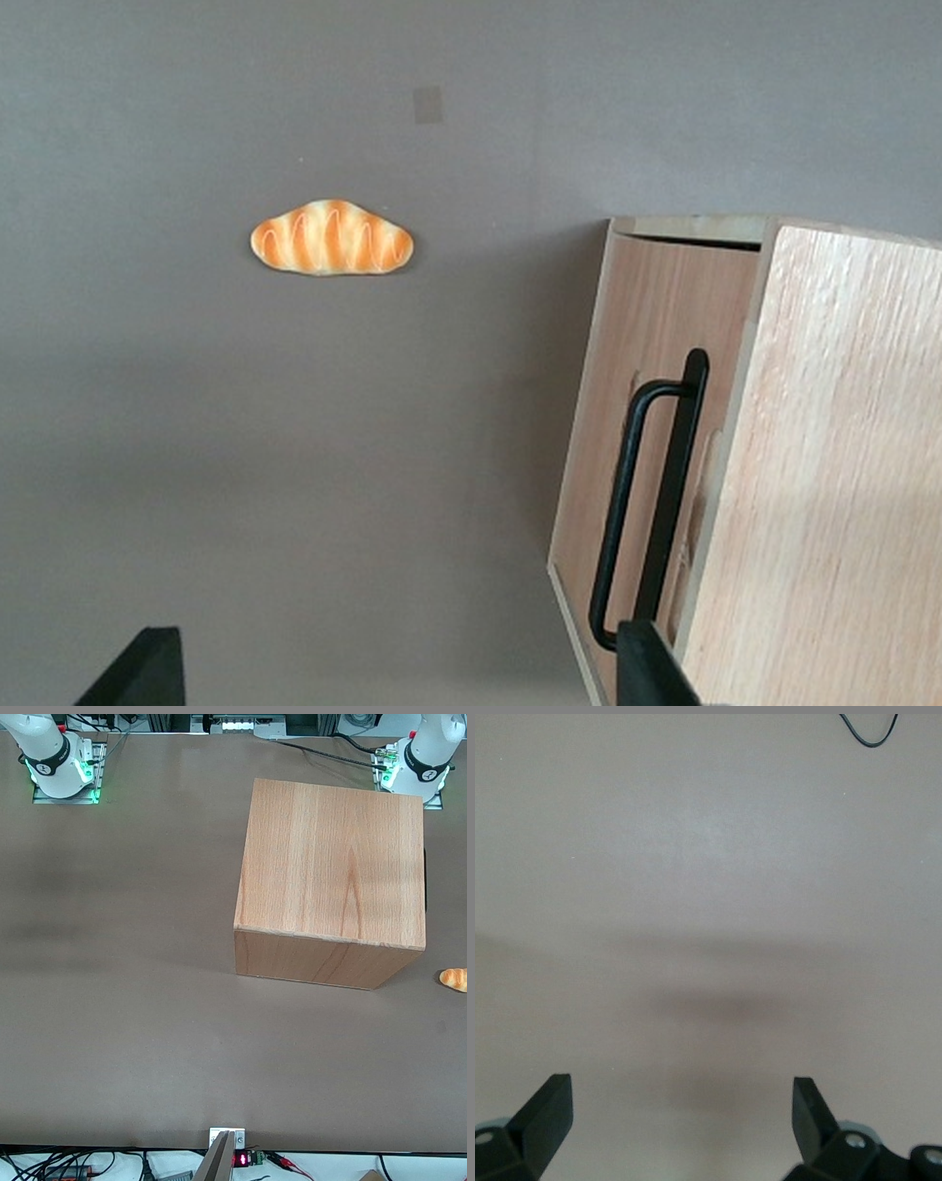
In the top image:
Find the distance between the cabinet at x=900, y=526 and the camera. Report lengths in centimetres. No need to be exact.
37 cm

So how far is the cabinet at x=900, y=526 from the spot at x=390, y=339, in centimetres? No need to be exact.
42 cm

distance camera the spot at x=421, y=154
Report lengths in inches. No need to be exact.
25 in

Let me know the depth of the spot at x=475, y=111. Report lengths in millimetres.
637 mm

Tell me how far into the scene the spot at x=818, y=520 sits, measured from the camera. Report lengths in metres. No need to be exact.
0.36 m

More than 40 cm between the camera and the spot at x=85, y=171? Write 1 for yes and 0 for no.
1

